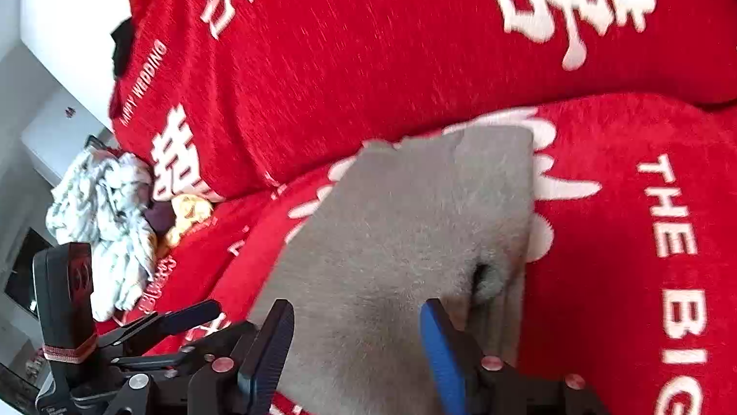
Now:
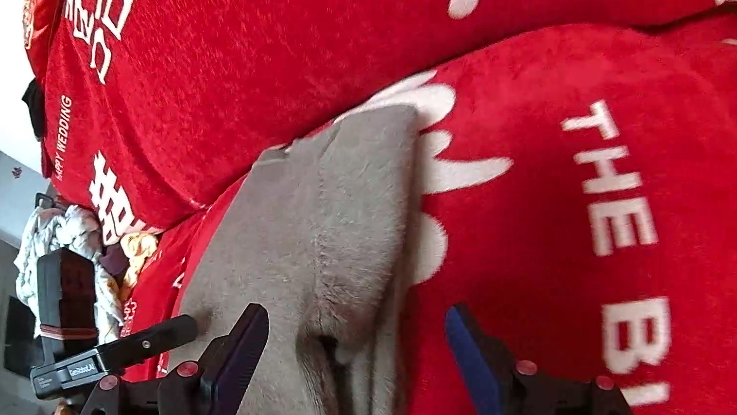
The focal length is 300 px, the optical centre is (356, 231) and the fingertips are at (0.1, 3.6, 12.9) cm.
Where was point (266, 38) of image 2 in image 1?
[410, 41]
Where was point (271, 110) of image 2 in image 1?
[391, 105]
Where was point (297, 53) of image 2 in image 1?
[433, 62]
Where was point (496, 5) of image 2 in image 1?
[597, 66]
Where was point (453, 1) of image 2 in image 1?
[567, 55]
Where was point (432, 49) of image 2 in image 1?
[540, 90]
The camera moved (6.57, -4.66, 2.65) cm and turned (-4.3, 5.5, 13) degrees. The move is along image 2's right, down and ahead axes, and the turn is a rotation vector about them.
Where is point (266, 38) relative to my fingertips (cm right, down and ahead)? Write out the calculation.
In image 1: (410, 41)
Lens distortion: too large to triangulate
Depth by eye: about 22.7 cm
Right of the camera: about -8.3 cm
Down from the camera: about -17.9 cm
Offset = (right, down, depth) - fingertips = (-8.3, -17.9, 22.7) - (0.1, 3.6, 12.9) = (-8.4, -21.5, 9.8) cm
Would closing now pinch that exact spot? no
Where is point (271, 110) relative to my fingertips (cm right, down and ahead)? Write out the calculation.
In image 1: (391, 105)
Lens distortion: too large to triangulate
Depth by eye: about 30.8 cm
Right of the camera: about -9.5 cm
Down from the camera: about -13.6 cm
Offset = (right, down, depth) - fingertips = (-9.5, -13.6, 30.8) - (0.1, 3.6, 12.9) = (-9.6, -17.2, 17.9) cm
Would closing now pinch that exact spot? no
